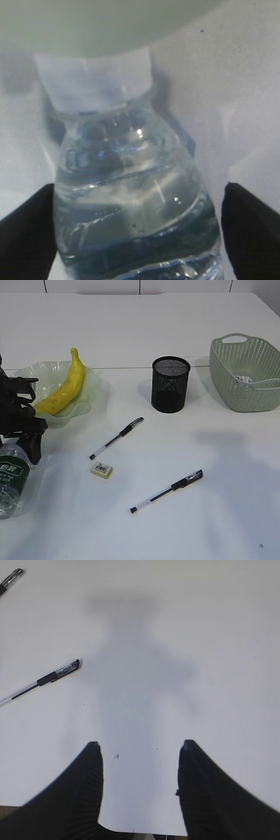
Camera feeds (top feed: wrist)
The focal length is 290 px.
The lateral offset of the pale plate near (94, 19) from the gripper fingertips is eighteen millimetres to the left.
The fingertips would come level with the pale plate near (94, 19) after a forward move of thirteen millimetres.
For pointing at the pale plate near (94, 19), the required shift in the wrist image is up.
